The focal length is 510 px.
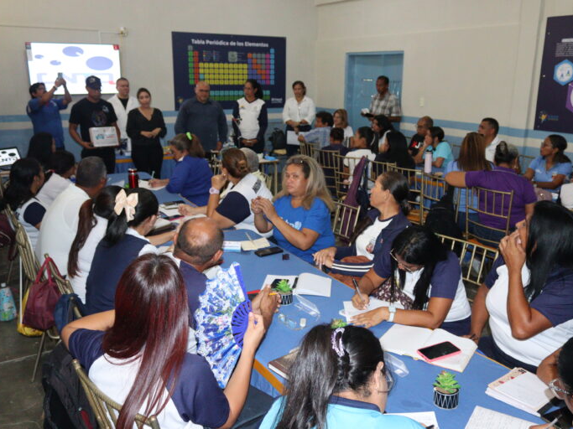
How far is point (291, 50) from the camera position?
958cm

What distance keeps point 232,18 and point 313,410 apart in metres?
8.56

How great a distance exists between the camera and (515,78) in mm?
6440

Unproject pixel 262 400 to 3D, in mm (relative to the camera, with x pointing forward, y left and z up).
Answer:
(2298, 110, -844)

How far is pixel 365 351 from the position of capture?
135 centimetres

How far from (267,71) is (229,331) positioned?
8153 mm

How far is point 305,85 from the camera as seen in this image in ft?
32.5

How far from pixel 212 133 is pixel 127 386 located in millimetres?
5713

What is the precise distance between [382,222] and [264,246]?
2.54ft

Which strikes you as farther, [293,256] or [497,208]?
[497,208]

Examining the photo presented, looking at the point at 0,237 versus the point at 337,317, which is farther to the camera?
the point at 0,237

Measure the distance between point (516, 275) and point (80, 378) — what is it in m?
1.74

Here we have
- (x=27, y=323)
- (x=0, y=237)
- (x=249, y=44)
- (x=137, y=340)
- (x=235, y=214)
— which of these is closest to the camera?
(x=137, y=340)

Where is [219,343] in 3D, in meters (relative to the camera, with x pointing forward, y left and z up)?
(1.86, 0.24, -0.47)

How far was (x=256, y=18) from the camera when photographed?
29.7ft

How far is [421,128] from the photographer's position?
6.85m

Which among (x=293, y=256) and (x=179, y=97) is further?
(x=179, y=97)

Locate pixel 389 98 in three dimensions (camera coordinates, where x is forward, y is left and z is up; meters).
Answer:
(7.98, -1.63, 1.83)

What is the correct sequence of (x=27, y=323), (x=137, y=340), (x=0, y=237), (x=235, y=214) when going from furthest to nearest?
(x=0, y=237), (x=235, y=214), (x=27, y=323), (x=137, y=340)

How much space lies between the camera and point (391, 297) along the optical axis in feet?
8.57

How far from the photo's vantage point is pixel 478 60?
6.87m

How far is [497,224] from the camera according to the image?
14.0 ft

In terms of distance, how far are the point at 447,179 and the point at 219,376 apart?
10.3 feet
